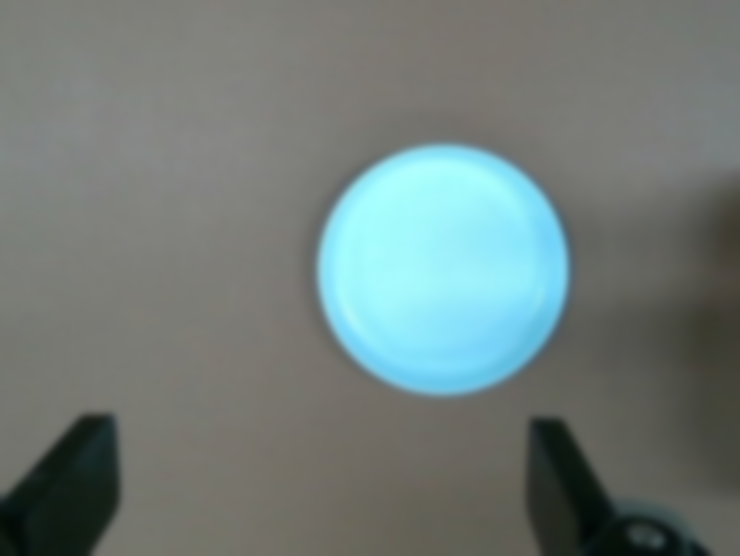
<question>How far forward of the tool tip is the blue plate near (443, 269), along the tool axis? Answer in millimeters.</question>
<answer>367mm</answer>
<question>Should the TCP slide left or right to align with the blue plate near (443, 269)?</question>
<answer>Right</answer>
